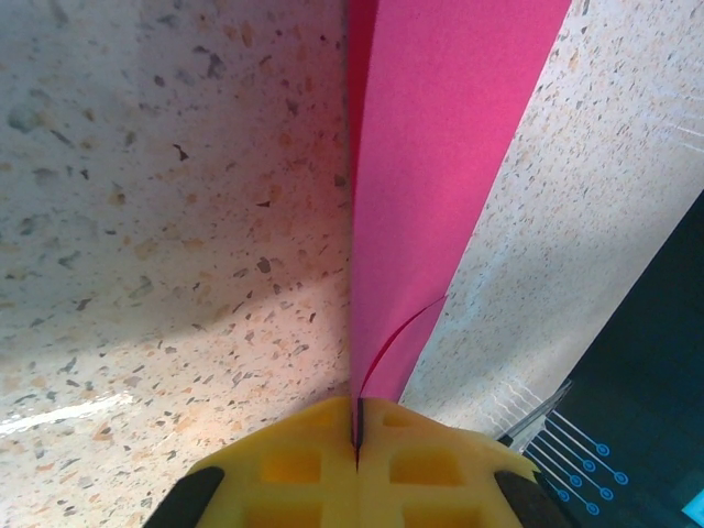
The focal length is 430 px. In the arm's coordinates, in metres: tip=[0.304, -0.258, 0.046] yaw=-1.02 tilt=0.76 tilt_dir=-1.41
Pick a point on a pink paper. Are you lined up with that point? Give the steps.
Pink paper: at (443, 87)
Going straight down, the gripper lands at: (269, 325)
Error right in the image ~ 0.044 m
Error up in the image ~ 0.055 m
Image right, in the arm's axes = (cos(yaw), sin(yaw)) = (cos(-1.02), sin(-1.02)) = (0.523, -0.852)
Image up, in the arm's axes = (-sin(yaw), cos(yaw)) = (0.852, 0.523)
Move = error right * image right + error up * image up = 0.044 * (0.523, -0.852) + 0.055 * (0.852, 0.523) = (0.070, -0.009) m
Target = tip + move = (0.304, -0.258) + (0.070, -0.009) = (0.374, -0.267) m
Length of the move = sqrt(0.070**2 + (-0.009)**2) = 0.071 m
Lined up (within 0.02 m)? 0.071 >= 0.02, so no
